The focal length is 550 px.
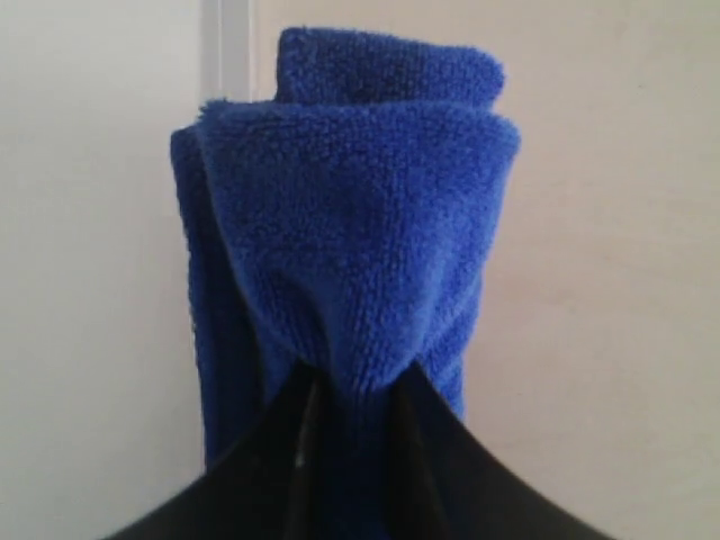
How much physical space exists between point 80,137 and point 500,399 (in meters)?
0.16

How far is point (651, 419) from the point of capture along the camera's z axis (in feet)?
0.56

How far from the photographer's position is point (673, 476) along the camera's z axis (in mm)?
169

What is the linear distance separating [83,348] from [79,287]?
19 mm

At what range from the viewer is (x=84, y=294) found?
179mm

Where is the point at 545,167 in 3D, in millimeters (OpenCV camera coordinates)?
(58, -25, 174)

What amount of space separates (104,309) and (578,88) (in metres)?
0.17

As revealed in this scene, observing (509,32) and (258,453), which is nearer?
(258,453)

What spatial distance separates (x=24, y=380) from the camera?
0.589ft

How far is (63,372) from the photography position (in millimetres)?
179

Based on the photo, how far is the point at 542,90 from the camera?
17.5 cm

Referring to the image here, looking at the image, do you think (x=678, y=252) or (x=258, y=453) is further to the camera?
(x=678, y=252)

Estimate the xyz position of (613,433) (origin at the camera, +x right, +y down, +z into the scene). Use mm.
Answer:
(77, 57, 170)

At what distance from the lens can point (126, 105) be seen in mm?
181

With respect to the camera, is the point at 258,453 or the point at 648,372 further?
the point at 648,372

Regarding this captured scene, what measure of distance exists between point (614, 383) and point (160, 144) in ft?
0.53

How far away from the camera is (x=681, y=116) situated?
17.2 cm
